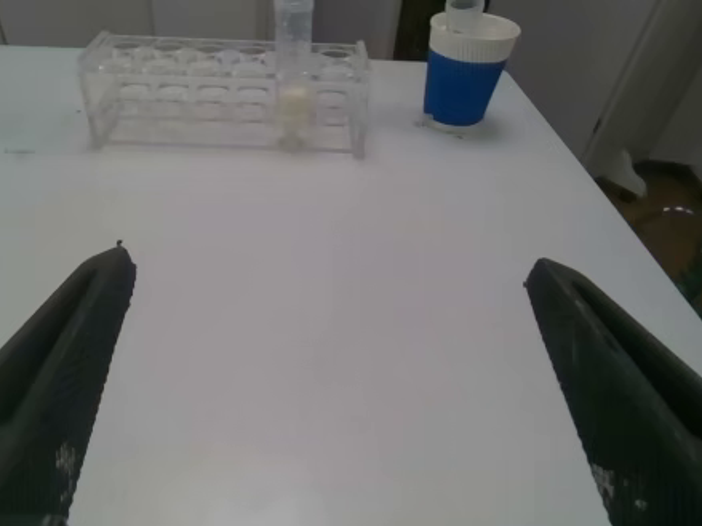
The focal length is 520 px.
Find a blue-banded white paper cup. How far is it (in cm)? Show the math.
Pixel: (470, 53)
Edges: (427, 69), (500, 75)
Size in pixels = √((500 - 427)² + (75 - 69)²) = 73 px
Real size ≈ 6.5 cm
Distance = focal length · real size / size in pixels = 520 · 6.5 / 73 = 46.3 cm
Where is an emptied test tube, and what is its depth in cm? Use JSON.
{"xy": [288, 32], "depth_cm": 41.0}
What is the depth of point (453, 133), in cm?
49.5
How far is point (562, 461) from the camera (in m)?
0.246
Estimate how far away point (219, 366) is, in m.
0.282
